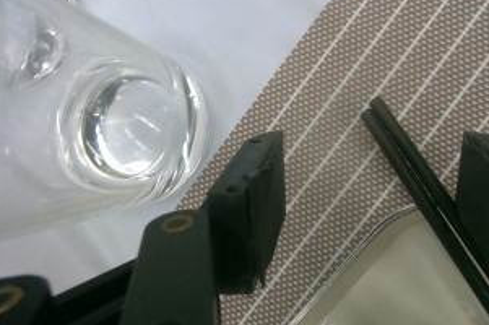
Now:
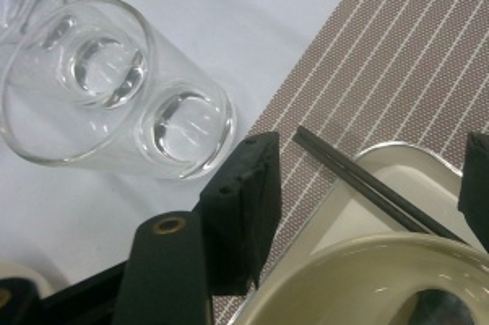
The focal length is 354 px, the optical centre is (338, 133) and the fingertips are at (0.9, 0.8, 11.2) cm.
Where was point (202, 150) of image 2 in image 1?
[160, 159]
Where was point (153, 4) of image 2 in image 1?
out of view
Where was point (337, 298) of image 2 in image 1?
out of view
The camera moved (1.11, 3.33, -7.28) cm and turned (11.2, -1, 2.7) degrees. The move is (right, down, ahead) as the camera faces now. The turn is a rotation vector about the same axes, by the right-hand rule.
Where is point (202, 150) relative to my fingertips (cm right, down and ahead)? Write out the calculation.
Match in image 1: (160, 159)
Lens distortion: small
With the camera's turn undone = (160, 159) rotated by (-11.2, 1, -2.7) degrees = (164, 239)
Disparity in y = 239 - 150 = 89 px
Pixels from centre = 239 - 133 = 106 px
Depth = (focal length · move down - pixels from centre · move ahead) / disparity = (354 · 3.33 - 106 · (-7.28)) / 89 = (1178.82 - (-771.68)) / 89 = 1950.5 / 89 = 21.9 cm
Right of the camera = (x - centre x) · depth / focal length = (202 - 338) · 21.9 / 354 = -8.4 cm
Down from the camera = (y - centre y) · depth / focal length = (150 - 133) · 21.9 / 354 = 1.1 cm
Offset = (right, down, depth) - fingertips = (-8.4, 1.1, 21.9) - (0.9, 0.8, 11.2) = (-9.3, 0.3, 10.7) cm
Between the fingers? no
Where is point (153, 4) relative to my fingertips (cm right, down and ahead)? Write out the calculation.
Match in image 1: out of view, so can't triangulate
Depth ≈ 25.2 cm
Right of the camera ≈ -13.3 cm
Down from the camera ≈ -9.3 cm
Offset = (right, down, depth) - fingertips = (-13.3, -9.3, 25.2) - (0.9, 0.8, 11.2) = (-14.2, -10.1, 14.0) cm
Between the fingers? no
